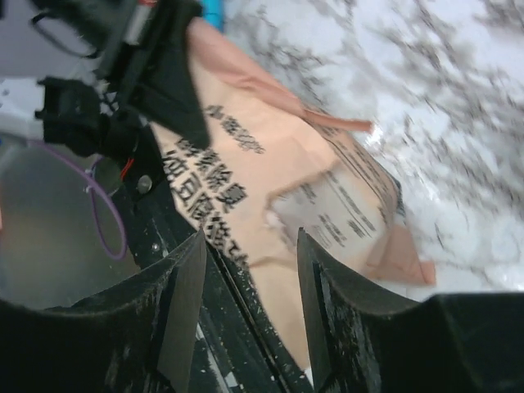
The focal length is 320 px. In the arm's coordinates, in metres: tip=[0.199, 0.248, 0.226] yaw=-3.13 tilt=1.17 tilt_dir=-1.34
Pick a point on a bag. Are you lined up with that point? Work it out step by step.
Bag: at (270, 172)
Spot straight below the gripper: (355, 260)
Error right in the image: about -0.032 m
Error up in the image: about 0.064 m
Image right, in the arm's axes = (cos(yaw), sin(yaw)) = (cos(-3.13), sin(-3.13)) = (-1.000, -0.012)
Image up, in the arm's axes = (-sin(yaw), cos(yaw)) = (0.012, -1.000)
Move = error right * image right + error up * image up = -0.032 * (-1.000, -0.012) + 0.064 * (0.012, -1.000) = (0.033, -0.064) m
New position = tip + move = (0.199, 0.248) + (0.033, -0.064) = (0.232, 0.184) m
Length of the move = sqrt(0.033^2 + (-0.064)^2) = 0.072 m
Lined up (within 0.02 m)? 0.072 >= 0.02, so no
